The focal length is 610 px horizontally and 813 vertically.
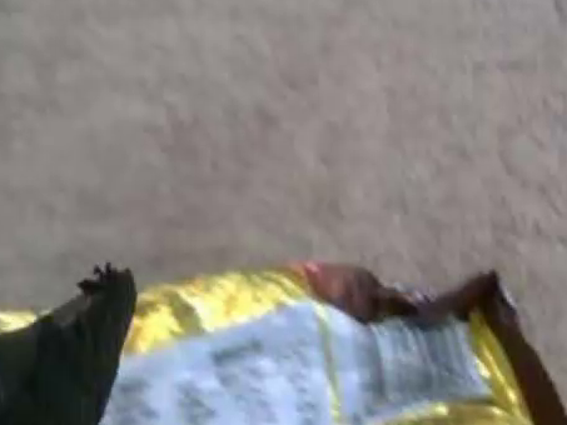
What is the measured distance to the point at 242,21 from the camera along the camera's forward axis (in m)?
0.186

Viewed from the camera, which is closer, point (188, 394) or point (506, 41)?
point (188, 394)

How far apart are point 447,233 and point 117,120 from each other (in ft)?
0.303

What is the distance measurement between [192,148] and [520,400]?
0.096m

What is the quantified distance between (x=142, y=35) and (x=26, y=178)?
0.146ft

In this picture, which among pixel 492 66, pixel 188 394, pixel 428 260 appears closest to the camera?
pixel 188 394

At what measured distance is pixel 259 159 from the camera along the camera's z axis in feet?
0.552

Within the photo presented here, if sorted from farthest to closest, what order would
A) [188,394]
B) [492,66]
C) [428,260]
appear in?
[492,66] > [428,260] > [188,394]

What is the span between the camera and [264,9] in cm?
19.0

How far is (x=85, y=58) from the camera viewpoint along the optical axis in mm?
169

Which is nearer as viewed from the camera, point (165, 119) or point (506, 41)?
point (165, 119)

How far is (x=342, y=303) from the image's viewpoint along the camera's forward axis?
145 millimetres

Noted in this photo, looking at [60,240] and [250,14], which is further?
[250,14]

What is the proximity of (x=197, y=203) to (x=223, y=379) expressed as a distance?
0.131 ft

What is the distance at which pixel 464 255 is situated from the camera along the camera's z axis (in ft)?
0.556

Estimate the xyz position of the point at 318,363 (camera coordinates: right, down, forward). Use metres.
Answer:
(0.008, 0.026, 0.137)

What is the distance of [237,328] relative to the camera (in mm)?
138

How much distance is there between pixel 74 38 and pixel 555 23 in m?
0.160

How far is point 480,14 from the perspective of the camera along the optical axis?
210mm

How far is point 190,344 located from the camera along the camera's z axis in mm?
135

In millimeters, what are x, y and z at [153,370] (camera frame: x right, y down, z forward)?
(-27, 26, 131)

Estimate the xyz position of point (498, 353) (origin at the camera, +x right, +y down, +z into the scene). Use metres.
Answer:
(0.052, 0.026, 0.142)
